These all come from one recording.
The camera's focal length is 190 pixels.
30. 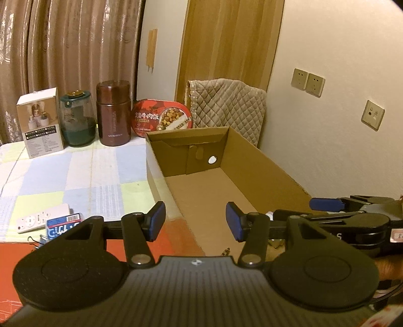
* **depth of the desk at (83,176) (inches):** 16.5
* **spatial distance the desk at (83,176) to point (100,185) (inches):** 2.5
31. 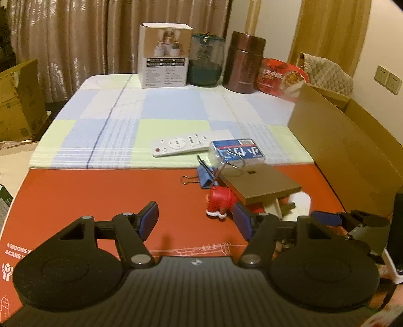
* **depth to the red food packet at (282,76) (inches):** 21.9
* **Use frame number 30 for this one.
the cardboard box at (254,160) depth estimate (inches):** 15.7
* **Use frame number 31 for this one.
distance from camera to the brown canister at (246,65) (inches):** 19.9
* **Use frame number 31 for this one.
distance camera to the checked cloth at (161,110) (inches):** 16.2
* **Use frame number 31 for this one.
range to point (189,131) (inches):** 14.4
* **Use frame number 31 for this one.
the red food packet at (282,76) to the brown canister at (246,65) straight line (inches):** 6.2
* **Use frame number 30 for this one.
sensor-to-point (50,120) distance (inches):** 16.5
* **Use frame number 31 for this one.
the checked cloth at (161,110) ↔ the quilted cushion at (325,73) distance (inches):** 28.7
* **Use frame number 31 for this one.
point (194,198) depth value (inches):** 10.0
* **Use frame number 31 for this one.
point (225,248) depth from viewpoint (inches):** 8.0
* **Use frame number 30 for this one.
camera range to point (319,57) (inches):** 23.2
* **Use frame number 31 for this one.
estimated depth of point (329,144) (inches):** 11.9
